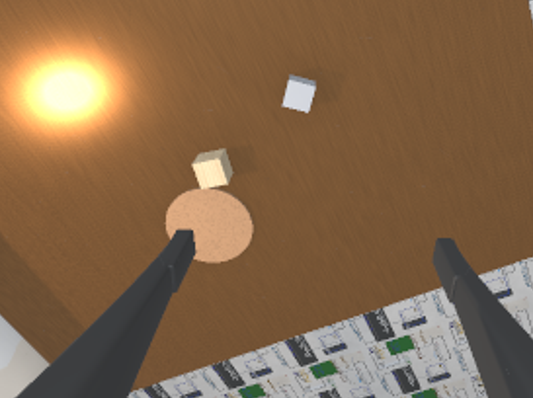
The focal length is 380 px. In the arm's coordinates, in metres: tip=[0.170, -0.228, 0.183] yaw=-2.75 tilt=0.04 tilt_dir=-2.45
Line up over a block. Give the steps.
Block: at (299, 92)
Where the gripper would land: (309, 100)
Error right in the picture: about -0.010 m
Error up in the picture: about 0.007 m
Picture right, in the arm's axes = (cos(yaw), sin(yaw)) = (cos(-2.75), sin(-2.75)) = (-0.924, -0.382)
Picture up, in the arm's axes = (-sin(yaw), cos(yaw)) = (0.382, -0.924)
Move = error right * picture right + error up * picture up = -0.010 * (-0.924, -0.382) + 0.007 * (0.382, -0.924) = (0.012, -0.003) m
Target = tip + move = (0.170, -0.228) + (0.012, -0.003) = (0.182, -0.231) m
Distance to move = sqrt(0.012^2 + (-0.003)^2) = 0.012 m
Lined up before moving (within 0.02 m)? 0.012 < 0.02, so yes
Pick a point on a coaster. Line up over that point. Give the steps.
Coaster: at (211, 223)
Where the gripper would land: (309, 100)
Error right in the picture: about -0.113 m
Error up in the picture: about -0.158 m
Picture right, in the arm's axes = (cos(yaw), sin(yaw)) = (cos(-2.75), sin(-2.75)) = (-0.924, -0.382)
Picture up, in the arm's axes = (-sin(yaw), cos(yaw)) = (0.382, -0.924)
Move = error right * picture right + error up * picture up = -0.113 * (-0.924, -0.382) + (-0.158) * (0.382, -0.924) = (0.044, 0.189) m
Target = tip + move = (0.170, -0.228) + (0.044, 0.189) = (0.214, -0.039) m
Distance to move = sqrt(0.044^2 + 0.189^2) = 0.194 m
Lined up before moving (within 0.02 m)? 0.194 >= 0.02, so no
